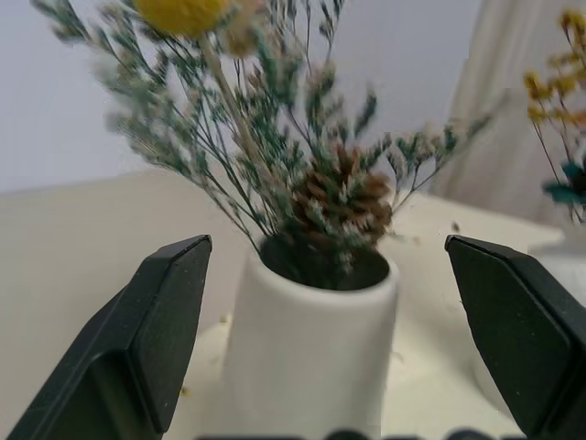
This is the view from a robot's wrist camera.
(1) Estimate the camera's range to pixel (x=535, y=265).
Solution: Around 7.6 cm
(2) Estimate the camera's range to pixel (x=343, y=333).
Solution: Around 11.0 cm
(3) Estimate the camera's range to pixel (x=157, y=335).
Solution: Around 6.6 cm
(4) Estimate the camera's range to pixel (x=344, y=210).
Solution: Around 11.8 cm
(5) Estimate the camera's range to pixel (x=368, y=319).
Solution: Around 11.2 cm
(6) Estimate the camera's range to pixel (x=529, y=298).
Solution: Around 6.8 cm
